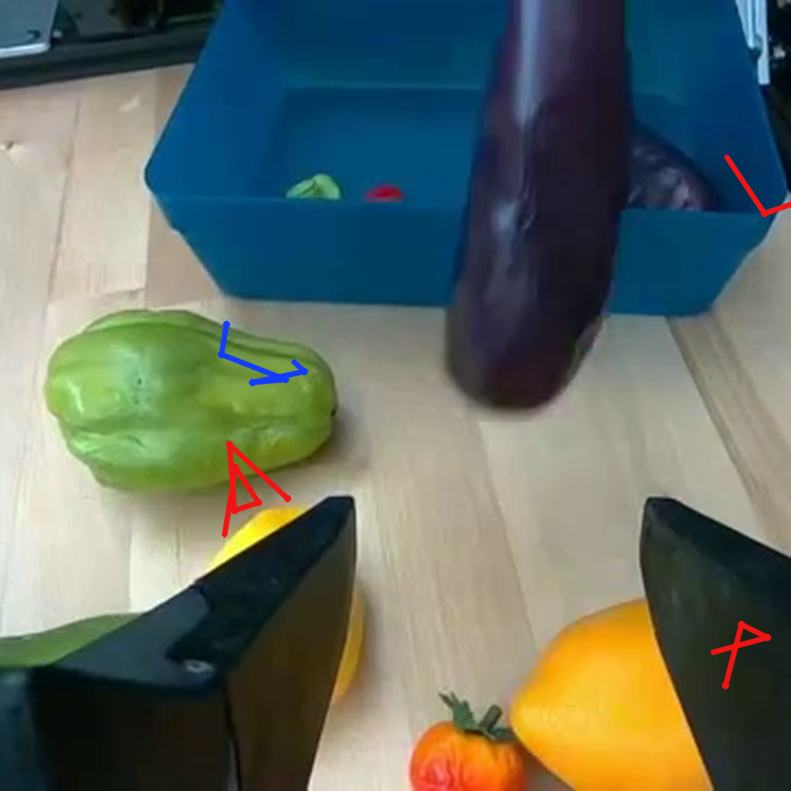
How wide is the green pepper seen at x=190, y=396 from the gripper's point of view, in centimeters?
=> Edge to edge, the green pepper seen at x=190, y=396 spans 6.6 cm.
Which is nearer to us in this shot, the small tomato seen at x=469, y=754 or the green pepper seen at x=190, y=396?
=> Comparing how far the small tomato seen at x=469, y=754 and the green pepper seen at x=190, y=396 are from the camera, the nearer is the small tomato.
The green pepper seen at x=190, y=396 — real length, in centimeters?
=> Based on the photo, the length of the green pepper seen at x=190, y=396 is estimated at 10.1 cm.
